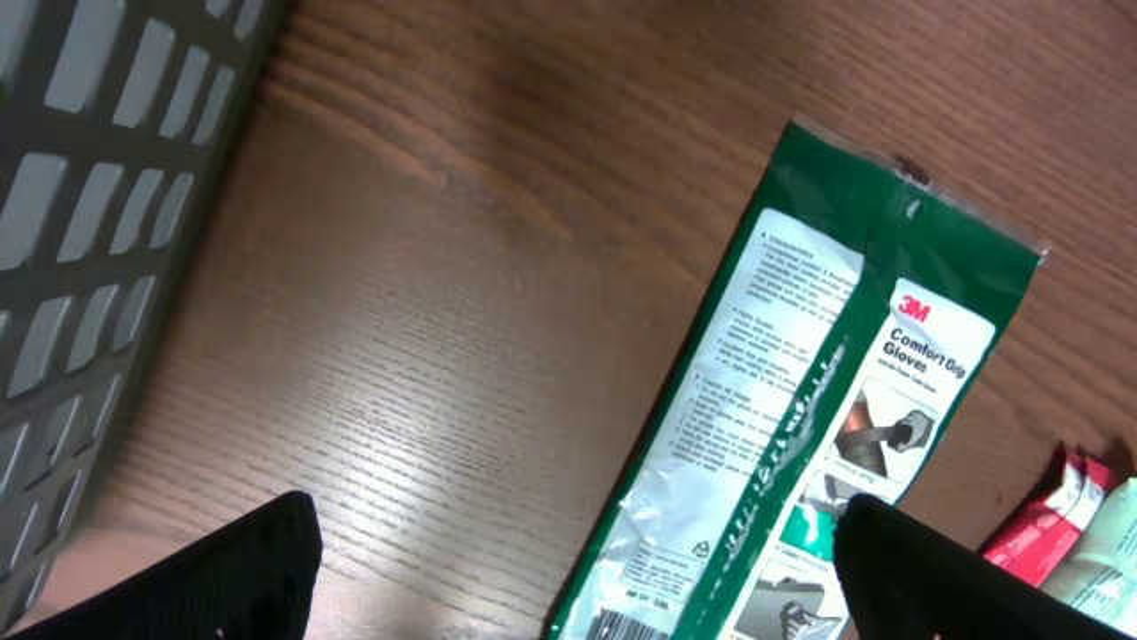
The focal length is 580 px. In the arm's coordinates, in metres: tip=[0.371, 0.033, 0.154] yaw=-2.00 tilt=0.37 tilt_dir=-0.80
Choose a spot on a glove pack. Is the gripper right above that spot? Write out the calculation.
Glove pack: at (835, 409)
Spot straight below the gripper: (519, 358)
Error right in the picture ≈ 0.139 m
Error up in the picture ≈ -0.022 m
Picture right, in the arm's axes = (cos(yaw), sin(yaw)) = (cos(-2.00), sin(-2.00)) = (-0.416, -0.909)
Picture up, in the arm's axes = (-sin(yaw), cos(yaw)) = (0.909, -0.416)
Move = error right × picture right + error up × picture up = 0.139 × (-0.416, -0.909) + (-0.022) × (0.909, -0.416) = (-0.078, -0.117) m
New position = tip + move = (0.371, 0.033) + (-0.078, -0.117) = (0.293, -0.084) m
Distance to move = √((-0.078)² + (-0.117)²) = 0.141 m
Lined up (within 0.02 m)? 0.141 ≥ 0.02, so no
